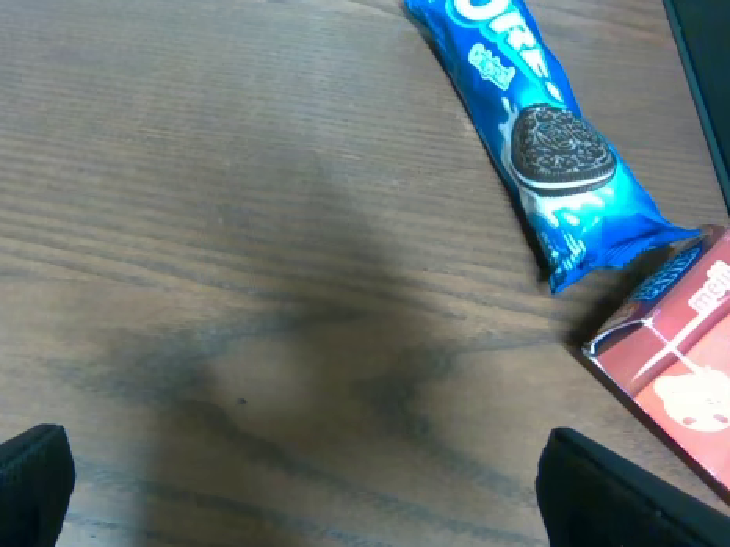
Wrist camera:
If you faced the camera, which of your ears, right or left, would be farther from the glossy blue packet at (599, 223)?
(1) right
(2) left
1

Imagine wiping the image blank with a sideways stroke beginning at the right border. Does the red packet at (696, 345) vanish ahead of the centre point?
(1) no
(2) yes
2

